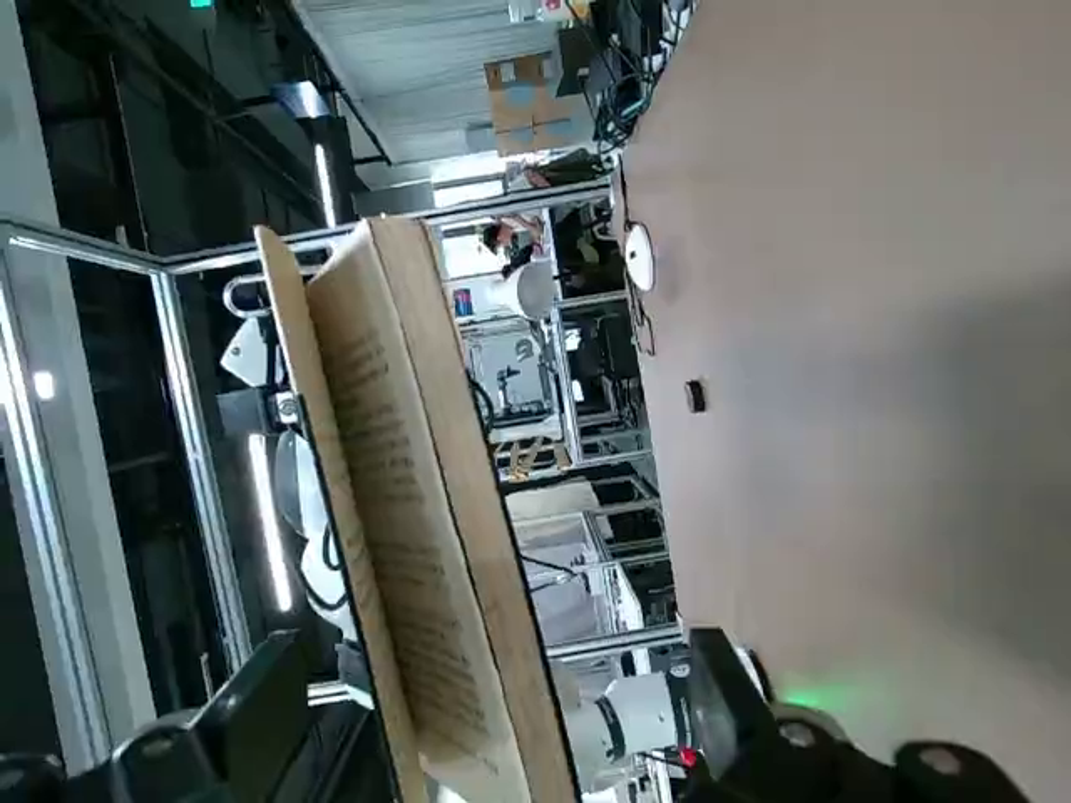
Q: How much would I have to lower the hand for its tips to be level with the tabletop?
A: 12 inches
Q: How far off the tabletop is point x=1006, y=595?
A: 0 inches
